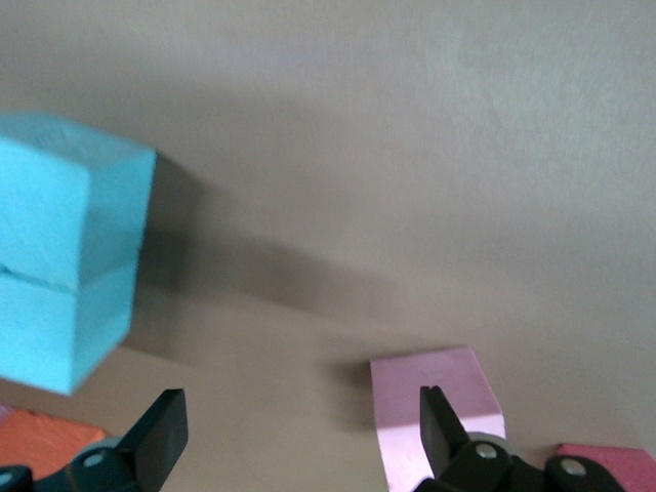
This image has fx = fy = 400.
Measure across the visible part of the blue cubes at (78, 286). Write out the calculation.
Physical size ≈ 13.4 cm
Edge pixels: (78, 124), (78, 385)
Size in pixels = 385 - 124 = 261 px
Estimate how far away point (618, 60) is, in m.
0.188
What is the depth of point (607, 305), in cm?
23.3
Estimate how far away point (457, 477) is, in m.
0.092
